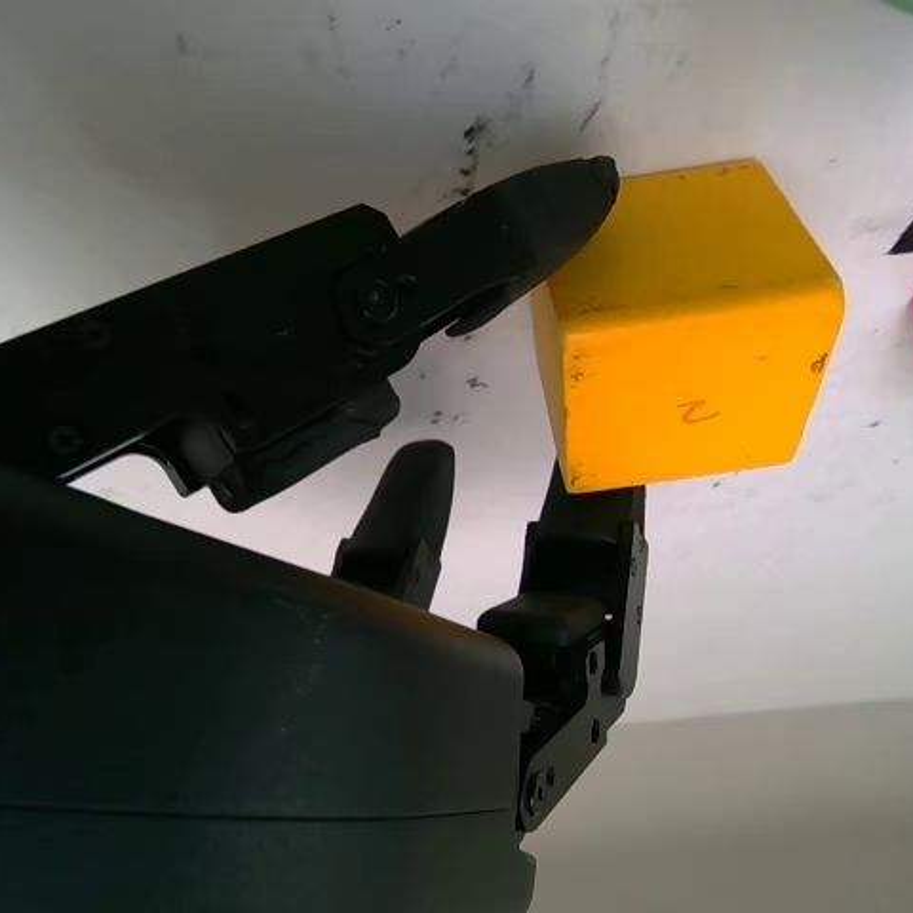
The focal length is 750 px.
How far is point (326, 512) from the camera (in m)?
0.271
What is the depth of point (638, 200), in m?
0.149
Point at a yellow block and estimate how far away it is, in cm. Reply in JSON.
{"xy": [687, 331], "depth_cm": 12.9}
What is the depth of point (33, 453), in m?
0.072
